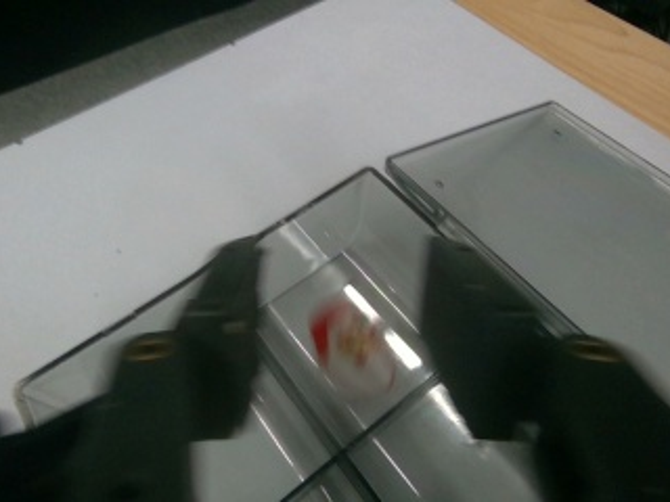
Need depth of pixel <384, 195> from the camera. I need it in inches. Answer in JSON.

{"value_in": 6.1}

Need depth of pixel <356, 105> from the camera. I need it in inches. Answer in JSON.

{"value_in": 9.2}

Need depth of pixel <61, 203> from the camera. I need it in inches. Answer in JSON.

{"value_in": 7.7}

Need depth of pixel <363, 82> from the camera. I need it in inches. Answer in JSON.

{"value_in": 9.5}

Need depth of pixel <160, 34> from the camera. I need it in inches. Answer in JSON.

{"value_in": 44.7}

